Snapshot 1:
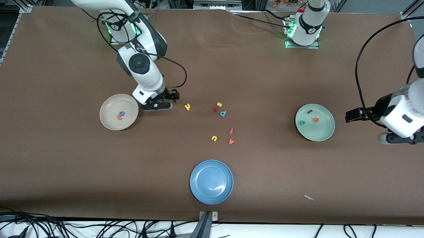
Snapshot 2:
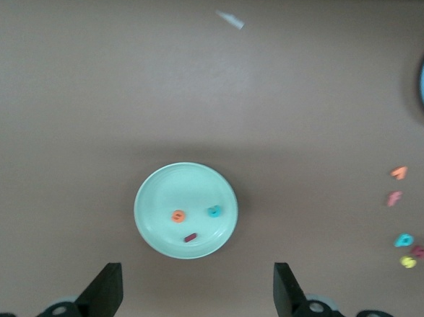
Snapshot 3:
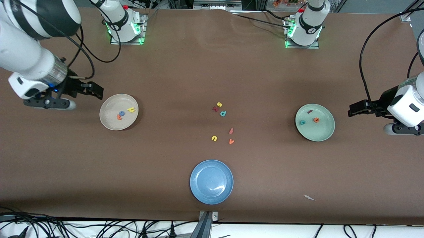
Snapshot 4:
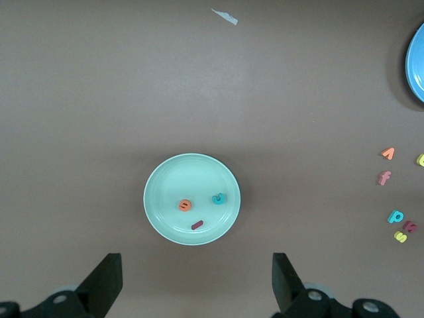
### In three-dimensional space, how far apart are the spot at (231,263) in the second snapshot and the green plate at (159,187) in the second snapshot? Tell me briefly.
About 220 millimeters.

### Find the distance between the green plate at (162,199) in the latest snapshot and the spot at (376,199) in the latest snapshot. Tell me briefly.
They're about 469 millimeters apart.

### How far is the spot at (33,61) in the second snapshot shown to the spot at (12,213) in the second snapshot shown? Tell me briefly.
They're about 303 millimeters apart.

